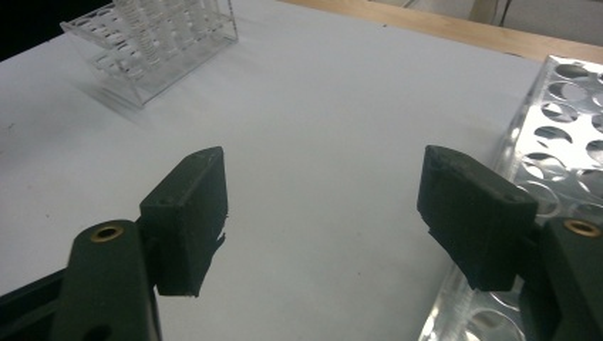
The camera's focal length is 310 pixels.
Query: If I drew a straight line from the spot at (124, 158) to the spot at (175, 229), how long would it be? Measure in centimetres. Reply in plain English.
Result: Measured point to point, the spot at (124, 158) and the spot at (175, 229) are 25.1 cm apart.
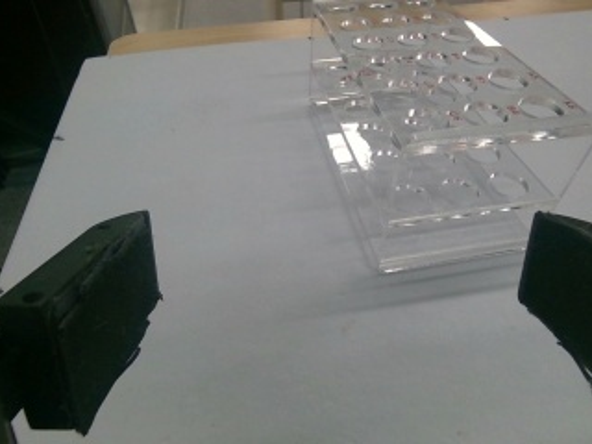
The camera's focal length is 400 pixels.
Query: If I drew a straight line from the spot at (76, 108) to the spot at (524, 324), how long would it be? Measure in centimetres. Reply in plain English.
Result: Measured point to point, the spot at (76, 108) and the spot at (524, 324) are 31.7 cm apart.
